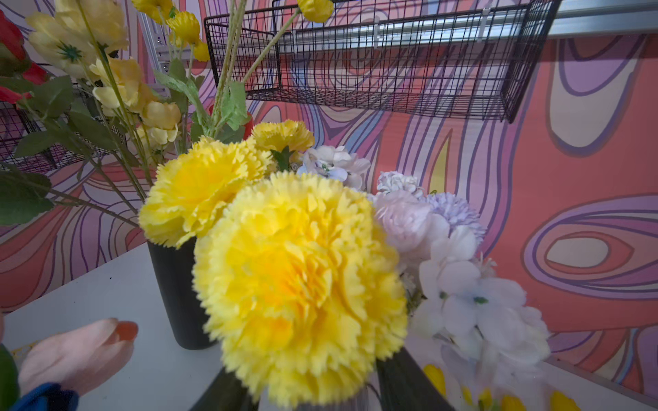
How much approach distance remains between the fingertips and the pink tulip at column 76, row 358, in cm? Around 1.1 cm
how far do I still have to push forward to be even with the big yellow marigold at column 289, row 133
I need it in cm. Around 17.8 cm
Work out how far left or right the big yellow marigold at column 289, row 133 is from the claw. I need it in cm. Left by 3.2 cm
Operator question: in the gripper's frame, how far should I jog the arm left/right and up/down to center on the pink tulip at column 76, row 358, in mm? Left by 128 mm, then down by 34 mm
